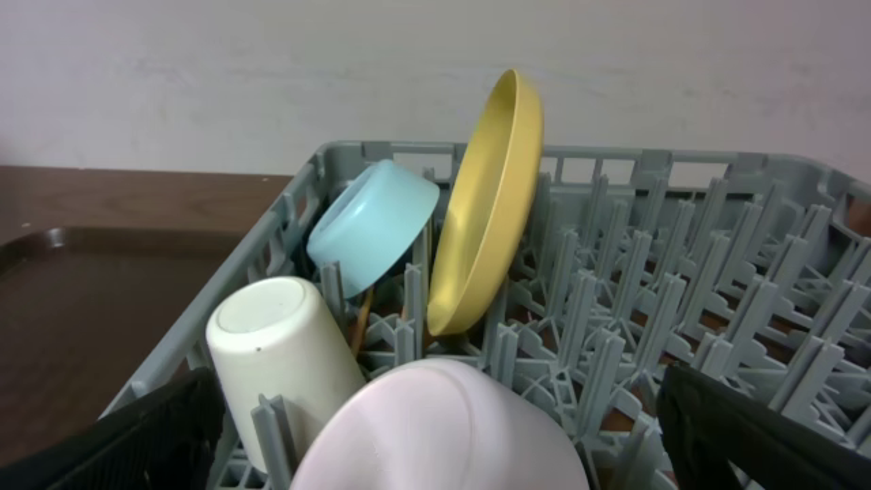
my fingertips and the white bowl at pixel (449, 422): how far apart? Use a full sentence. The gap between the jaw tips and the white bowl at pixel (449, 422) is about 67 mm.
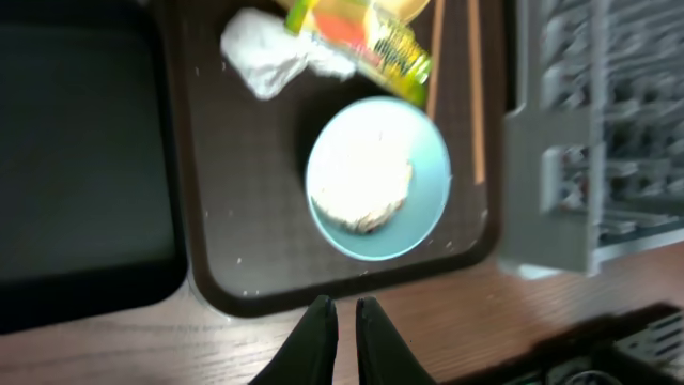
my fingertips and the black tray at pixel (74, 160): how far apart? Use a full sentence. The gap between the jaw tips and the black tray at pixel (74, 160) is about 221 mm.
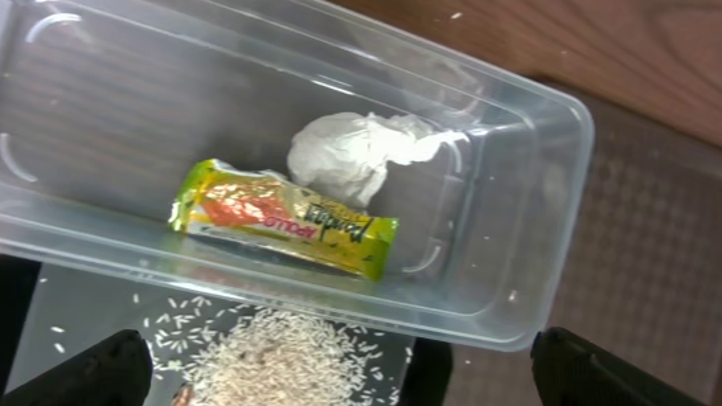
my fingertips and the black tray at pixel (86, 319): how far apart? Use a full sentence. The gap between the jaw tips and the black tray at pixel (86, 319) is about 233 mm.
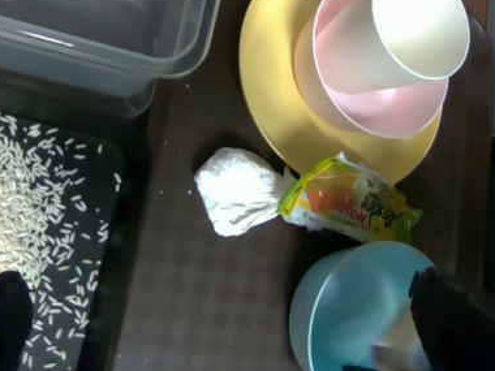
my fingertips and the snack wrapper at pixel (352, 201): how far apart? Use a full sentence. The gap between the jaw tips and the snack wrapper at pixel (352, 201) is about 213 mm.
